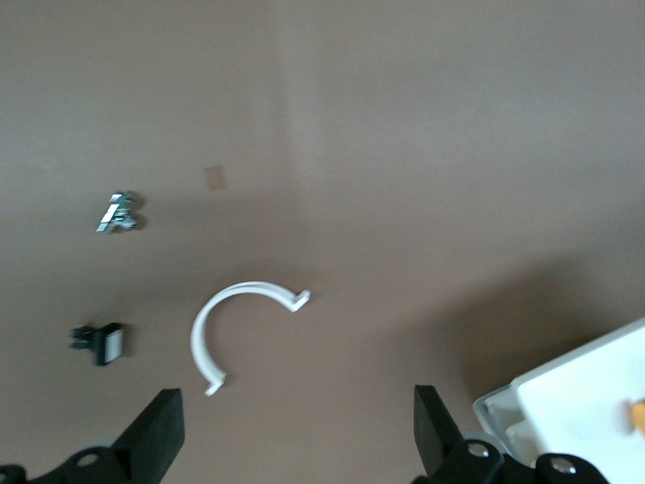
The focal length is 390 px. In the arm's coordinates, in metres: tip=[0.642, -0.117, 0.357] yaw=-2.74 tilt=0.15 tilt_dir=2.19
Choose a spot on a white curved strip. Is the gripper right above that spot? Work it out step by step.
White curved strip: pixel (292, 301)
Where the gripper would land: (308, 229)
Error right in the image ~ -0.025 m
Error up in the image ~ -0.094 m
Image right, in the arm's axes = (cos(yaw), sin(yaw)) = (cos(-2.74), sin(-2.74)) = (-0.920, -0.391)
Image up, in the arm's axes = (-sin(yaw), cos(yaw)) = (0.391, -0.920)
Move = error right * image right + error up * image up = -0.025 * (-0.920, -0.391) + (-0.094) * (0.391, -0.920) = (-0.014, 0.096) m
Target = tip + move = (0.642, -0.117) + (-0.014, 0.096) = (0.628, -0.021) m
Length of the move = sqrt((-0.014)**2 + 0.096**2) = 0.097 m
Lined up (within 0.02 m)? 0.097 >= 0.02, so no
